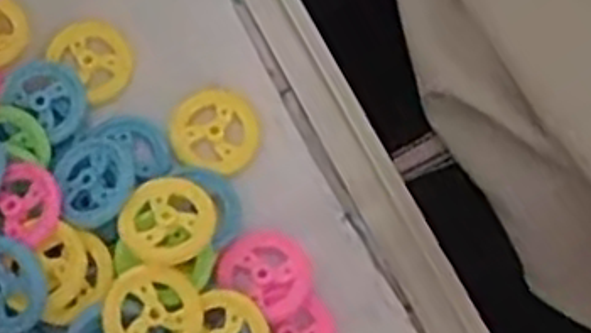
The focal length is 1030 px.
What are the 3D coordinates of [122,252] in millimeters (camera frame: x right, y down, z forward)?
(-53, 26, 310)

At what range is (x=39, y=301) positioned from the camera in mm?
305

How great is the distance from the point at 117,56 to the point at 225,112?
42 millimetres

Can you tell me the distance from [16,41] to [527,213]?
227mm

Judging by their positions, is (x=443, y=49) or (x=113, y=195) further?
(x=443, y=49)

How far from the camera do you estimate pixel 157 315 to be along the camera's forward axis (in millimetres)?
305

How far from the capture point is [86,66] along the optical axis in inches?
13.56

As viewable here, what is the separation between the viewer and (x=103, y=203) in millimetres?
314

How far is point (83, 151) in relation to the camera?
326mm

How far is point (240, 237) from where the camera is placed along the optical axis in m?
0.336

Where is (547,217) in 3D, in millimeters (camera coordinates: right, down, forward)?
(103, 20, 441)

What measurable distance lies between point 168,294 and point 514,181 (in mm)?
187

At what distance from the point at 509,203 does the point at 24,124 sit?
0.717ft

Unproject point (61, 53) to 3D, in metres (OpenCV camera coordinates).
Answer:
(-0.081, -0.039, 0.348)

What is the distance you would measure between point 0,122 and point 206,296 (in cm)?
8.8

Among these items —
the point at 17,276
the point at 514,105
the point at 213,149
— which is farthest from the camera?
the point at 514,105

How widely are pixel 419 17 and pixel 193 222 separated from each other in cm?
17.6

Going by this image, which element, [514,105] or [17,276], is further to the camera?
[514,105]

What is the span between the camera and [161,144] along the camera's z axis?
34.0 centimetres

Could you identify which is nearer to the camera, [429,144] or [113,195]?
[113,195]

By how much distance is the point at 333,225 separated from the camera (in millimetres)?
343

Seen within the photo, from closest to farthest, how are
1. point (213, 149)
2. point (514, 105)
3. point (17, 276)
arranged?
point (17, 276) < point (213, 149) < point (514, 105)

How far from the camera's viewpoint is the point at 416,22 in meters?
0.448
